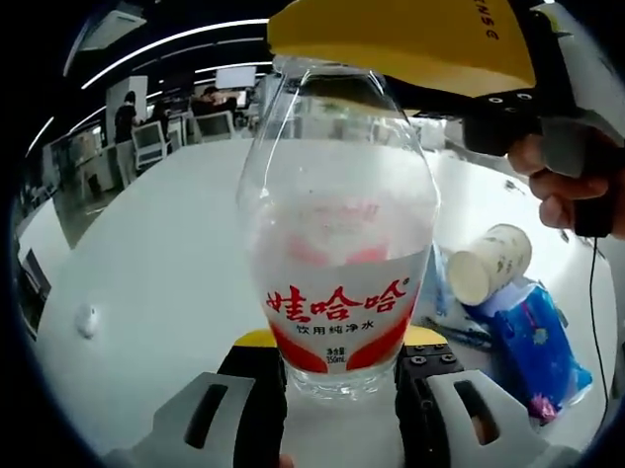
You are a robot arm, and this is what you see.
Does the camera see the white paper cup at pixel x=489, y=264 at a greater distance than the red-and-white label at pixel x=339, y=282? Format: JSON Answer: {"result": true}
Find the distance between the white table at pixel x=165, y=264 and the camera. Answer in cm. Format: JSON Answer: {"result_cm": 19.5}
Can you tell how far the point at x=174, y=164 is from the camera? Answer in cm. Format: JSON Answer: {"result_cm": 51.8}
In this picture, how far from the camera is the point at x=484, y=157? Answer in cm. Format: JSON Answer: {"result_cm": 156.2}
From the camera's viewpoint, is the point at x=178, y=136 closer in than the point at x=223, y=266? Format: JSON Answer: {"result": false}
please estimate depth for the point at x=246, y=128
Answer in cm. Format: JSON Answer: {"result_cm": 248.9}
